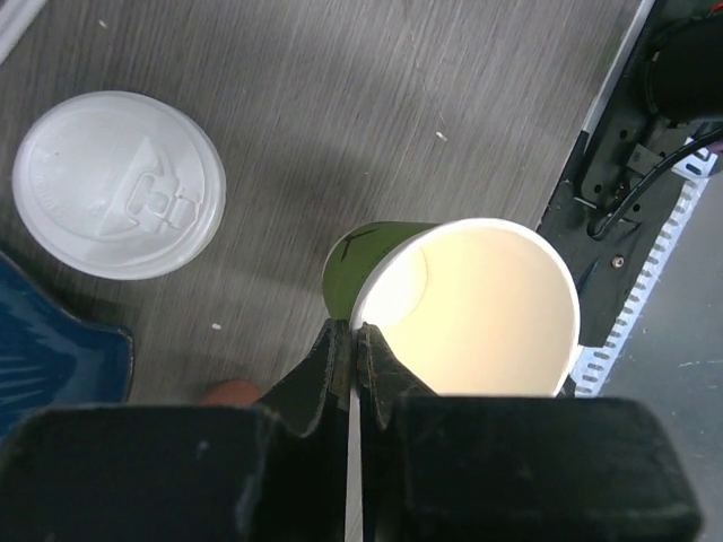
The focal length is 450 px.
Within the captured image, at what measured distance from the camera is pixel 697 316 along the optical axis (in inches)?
15.20

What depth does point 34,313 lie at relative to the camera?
0.23 metres

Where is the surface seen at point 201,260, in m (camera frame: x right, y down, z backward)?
(-0.096, -0.008, -0.265)

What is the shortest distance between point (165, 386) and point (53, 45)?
197 millimetres

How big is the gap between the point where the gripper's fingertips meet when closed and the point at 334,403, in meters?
0.07

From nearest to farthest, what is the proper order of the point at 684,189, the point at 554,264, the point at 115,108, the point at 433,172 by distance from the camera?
the point at 554,264, the point at 115,108, the point at 433,172, the point at 684,189

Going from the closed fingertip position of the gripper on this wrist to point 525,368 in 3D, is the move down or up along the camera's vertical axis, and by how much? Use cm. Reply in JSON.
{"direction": "down", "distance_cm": 1.9}

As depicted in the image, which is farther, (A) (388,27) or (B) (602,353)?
(B) (602,353)

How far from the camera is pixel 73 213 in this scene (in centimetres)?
19.6

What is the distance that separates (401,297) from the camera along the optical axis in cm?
23.1

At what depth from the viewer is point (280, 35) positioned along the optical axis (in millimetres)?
242

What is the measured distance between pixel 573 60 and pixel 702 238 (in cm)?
19.4

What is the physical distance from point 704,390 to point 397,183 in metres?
0.37

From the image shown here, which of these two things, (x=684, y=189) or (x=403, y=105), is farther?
(x=684, y=189)

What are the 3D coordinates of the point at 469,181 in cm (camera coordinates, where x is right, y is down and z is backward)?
(7.1, -6.2, -29.6)

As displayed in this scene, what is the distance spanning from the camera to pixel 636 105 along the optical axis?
0.30m

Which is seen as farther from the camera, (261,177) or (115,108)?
(261,177)

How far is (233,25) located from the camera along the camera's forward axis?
23.5cm

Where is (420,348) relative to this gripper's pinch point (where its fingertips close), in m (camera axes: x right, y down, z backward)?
(0.031, 0.018, -0.065)

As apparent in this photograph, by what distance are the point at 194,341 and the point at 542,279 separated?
0.21 meters

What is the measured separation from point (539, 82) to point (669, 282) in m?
0.21

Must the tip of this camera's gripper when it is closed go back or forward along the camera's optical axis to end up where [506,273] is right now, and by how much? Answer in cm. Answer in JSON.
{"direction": "forward", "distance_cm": 3.0}

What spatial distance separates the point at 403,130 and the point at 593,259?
0.599 feet

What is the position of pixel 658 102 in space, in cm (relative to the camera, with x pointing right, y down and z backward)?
(19.7, -11.5, -29.3)

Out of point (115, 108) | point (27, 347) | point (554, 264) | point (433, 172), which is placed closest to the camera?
point (554, 264)

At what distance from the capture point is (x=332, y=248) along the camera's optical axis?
0.28 metres

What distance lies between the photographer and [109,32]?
221 mm
